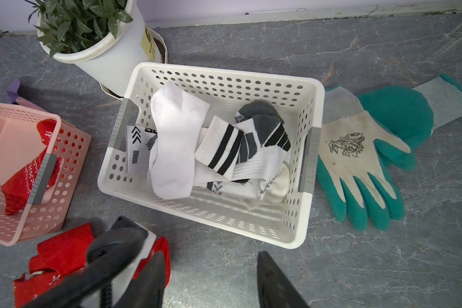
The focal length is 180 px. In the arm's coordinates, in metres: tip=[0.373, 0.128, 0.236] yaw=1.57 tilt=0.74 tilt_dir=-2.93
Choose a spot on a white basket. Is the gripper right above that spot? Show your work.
White basket: pixel (274, 224)
Where the gripper would land: (230, 233)
Offset right in the image ≈ 0.062 m
Offset up in the image ≈ 0.006 m
Image right, in the arm's axes = (cos(yaw), sin(yaw)) = (cos(1.57), sin(1.57)) = (0.001, 1.000)
Image up, in the arm's axes = (-sin(yaw), cos(yaw)) = (-1.000, 0.001)
Move = offset right × image right + offset up × image up = 0.062 × (0.001, 1.000) + 0.006 × (-1.000, 0.001) = (-0.006, 0.062) m
New position = tip + move = (0.373, 0.128) + (-0.006, 0.062) = (0.367, 0.190) m
Distance to move = √((-0.006)² + 0.062²) = 0.062 m
Lined up (within 0.02 m)? 0.062 ≥ 0.02, so no
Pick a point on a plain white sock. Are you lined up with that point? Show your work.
Plain white sock: pixel (179, 110)
Where the gripper would land: (230, 233)
Offset right in the image ≈ -0.078 m
Offset up in the image ≈ 0.167 m
Image right, in the arm's axes = (cos(yaw), sin(yaw)) = (cos(1.57), sin(1.57)) = (0.001, 1.000)
Image up, in the arm's axes = (-sin(yaw), cos(yaw)) = (-1.000, 0.001)
Move = offset right × image right + offset up × image up = -0.078 × (0.001, 1.000) + 0.167 × (-1.000, 0.001) = (-0.167, -0.078) m
New position = tip + move = (0.373, 0.128) + (-0.167, -0.078) = (0.206, 0.050) m
Distance to move = √((-0.167)² + (-0.078)²) = 0.184 m
Lined up (within 0.02 m)? 0.184 ≥ 0.02, so no
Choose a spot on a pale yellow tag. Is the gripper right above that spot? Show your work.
Pale yellow tag: pixel (148, 44)
Where the gripper would land: (230, 233)
Offset right in the image ≈ -0.141 m
Offset up in the image ≈ 0.294 m
Image right, in the arm's axes = (cos(yaw), sin(yaw)) = (cos(1.57), sin(1.57)) = (0.001, 1.000)
Image up, in the arm's axes = (-sin(yaw), cos(yaw)) = (-1.000, 0.001)
Move = offset right × image right + offset up × image up = -0.141 × (0.001, 1.000) + 0.294 × (-1.000, 0.001) = (-0.294, -0.141) m
New position = tip + move = (0.373, 0.128) + (-0.294, -0.141) = (0.079, -0.013) m
Distance to move = √((-0.294)² + (-0.141)²) = 0.326 m
Lined up (within 0.02 m)? 0.326 ≥ 0.02, so no
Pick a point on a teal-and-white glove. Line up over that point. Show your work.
Teal-and-white glove: pixel (361, 192)
Where the gripper would land: (230, 233)
Offset right in the image ≈ 0.182 m
Offset up in the image ≈ 0.050 m
Image right, in the arm's axes = (cos(yaw), sin(yaw)) = (cos(1.57), sin(1.57)) = (0.001, 1.000)
Image up, in the arm's axes = (-sin(yaw), cos(yaw)) = (-1.000, 0.001)
Move = offset right × image right + offset up × image up = 0.182 × (0.001, 1.000) + 0.050 × (-1.000, 0.001) = (-0.050, 0.182) m
New position = tip + move = (0.373, 0.128) + (-0.050, 0.182) = (0.323, 0.310) m
Distance to move = √((-0.050)² + 0.182²) = 0.189 m
Lined up before moving (within 0.02 m)? 0.189 ≥ 0.02, so no
